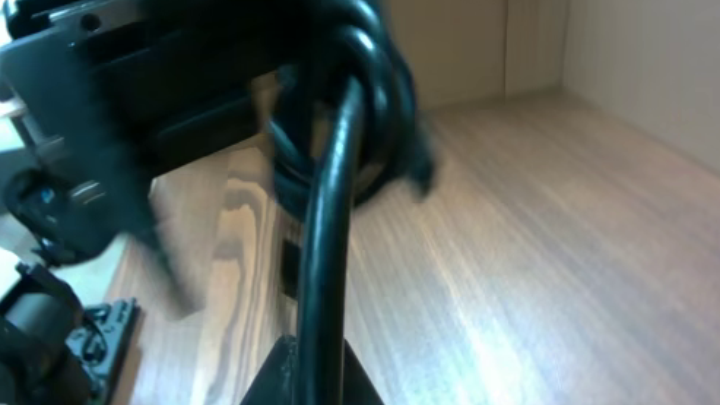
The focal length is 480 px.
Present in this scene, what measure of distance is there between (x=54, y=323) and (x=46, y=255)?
2.054 metres

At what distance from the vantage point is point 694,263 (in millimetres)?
516

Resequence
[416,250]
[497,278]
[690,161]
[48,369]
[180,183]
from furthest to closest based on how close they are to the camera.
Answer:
[180,183] → [690,161] → [416,250] → [497,278] → [48,369]

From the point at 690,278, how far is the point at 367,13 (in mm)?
510

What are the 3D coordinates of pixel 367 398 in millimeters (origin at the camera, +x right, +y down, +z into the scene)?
(1, 28, 69)

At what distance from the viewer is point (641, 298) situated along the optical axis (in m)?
0.486

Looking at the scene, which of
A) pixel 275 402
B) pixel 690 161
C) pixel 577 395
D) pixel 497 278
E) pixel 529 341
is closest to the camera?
pixel 275 402

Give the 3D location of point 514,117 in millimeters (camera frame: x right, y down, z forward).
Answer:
(266, -148, 843)

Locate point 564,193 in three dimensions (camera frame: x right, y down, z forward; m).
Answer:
(0.264, -0.012, 0.641)

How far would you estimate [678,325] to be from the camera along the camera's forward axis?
17.94 inches

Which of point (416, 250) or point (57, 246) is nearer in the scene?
point (416, 250)

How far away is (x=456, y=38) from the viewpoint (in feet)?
2.796

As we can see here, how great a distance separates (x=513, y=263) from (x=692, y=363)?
0.176m

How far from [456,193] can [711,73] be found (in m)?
0.332

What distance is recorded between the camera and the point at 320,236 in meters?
0.078

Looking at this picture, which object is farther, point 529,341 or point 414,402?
point 529,341

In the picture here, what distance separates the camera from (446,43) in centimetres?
85.4

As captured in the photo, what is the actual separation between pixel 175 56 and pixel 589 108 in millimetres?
833

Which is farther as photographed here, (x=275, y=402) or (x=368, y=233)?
(x=368, y=233)

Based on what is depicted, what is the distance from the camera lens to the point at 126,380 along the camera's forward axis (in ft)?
1.547

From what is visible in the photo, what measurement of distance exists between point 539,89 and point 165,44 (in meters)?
0.901

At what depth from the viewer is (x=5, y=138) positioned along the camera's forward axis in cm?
216.4

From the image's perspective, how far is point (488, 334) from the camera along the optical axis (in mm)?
470
